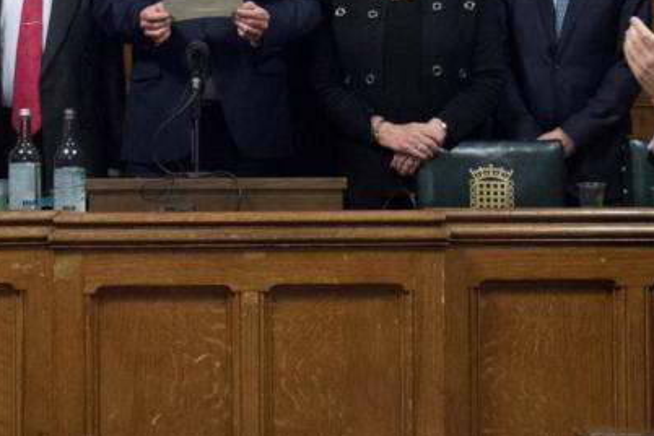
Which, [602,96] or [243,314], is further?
[602,96]

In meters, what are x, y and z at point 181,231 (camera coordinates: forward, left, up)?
(4.36, 0.34, -0.03)

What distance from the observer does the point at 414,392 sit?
440 cm

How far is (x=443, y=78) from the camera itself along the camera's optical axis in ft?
17.5

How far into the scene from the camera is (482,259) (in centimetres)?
456

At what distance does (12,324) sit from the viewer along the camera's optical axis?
4.39 m

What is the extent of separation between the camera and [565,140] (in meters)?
5.39

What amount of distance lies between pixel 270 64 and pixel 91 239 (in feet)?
3.91

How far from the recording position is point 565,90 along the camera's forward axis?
5.60m

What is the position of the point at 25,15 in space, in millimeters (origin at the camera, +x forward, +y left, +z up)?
(5624, 913, 612)

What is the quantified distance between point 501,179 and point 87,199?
3.52 ft

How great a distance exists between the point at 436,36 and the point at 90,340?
1.54 m

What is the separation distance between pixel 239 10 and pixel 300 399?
1.20m

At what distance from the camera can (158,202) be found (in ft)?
15.2

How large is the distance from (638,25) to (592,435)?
0.77 meters

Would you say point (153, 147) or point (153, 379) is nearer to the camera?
point (153, 379)

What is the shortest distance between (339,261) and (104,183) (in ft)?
2.22

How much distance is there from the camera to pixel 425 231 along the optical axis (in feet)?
14.4

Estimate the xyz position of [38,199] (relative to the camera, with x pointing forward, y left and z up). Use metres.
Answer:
(4.89, 0.76, 0.05)

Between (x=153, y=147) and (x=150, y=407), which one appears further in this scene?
(x=153, y=147)

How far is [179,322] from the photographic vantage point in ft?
14.4
